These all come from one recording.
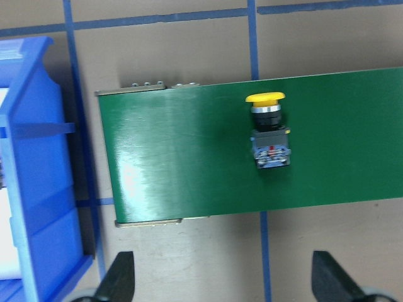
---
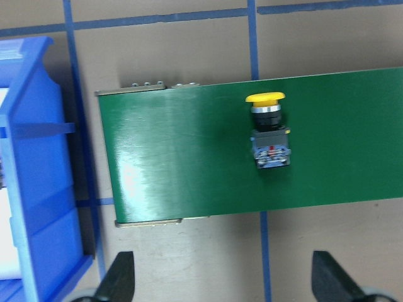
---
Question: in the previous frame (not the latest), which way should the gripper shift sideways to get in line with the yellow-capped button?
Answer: right

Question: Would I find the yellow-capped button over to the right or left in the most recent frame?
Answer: right

